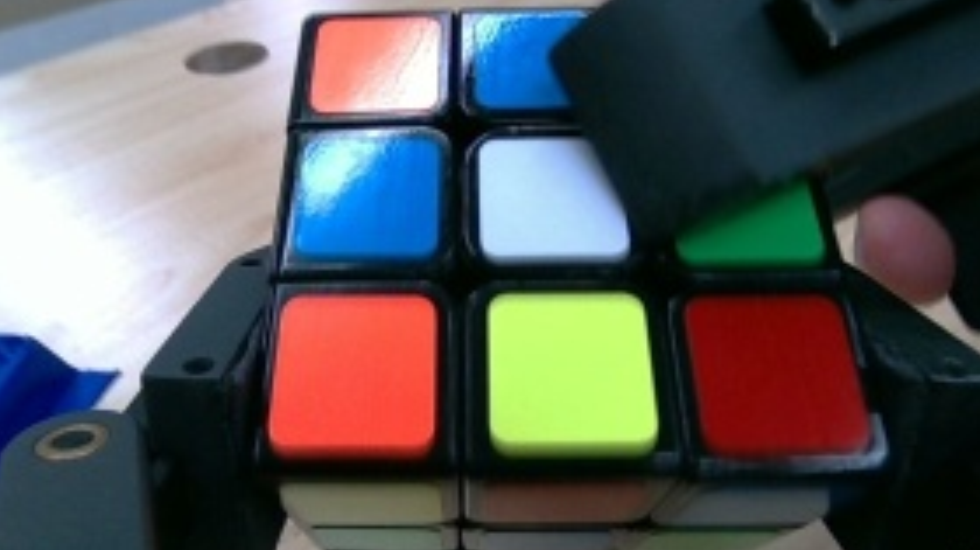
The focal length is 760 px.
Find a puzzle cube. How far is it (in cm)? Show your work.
Location: (554, 299)
Opposite edges: (274, 285), (841, 285)
Size in the image = 841 - 274 = 567 px
True size ~ 5.4 cm
Distance = focal length * true size / size in the image = 760 * 5.4 / 567 = 7.2 cm
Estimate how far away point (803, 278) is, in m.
0.071
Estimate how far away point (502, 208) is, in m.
0.073
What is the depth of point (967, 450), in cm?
6.6
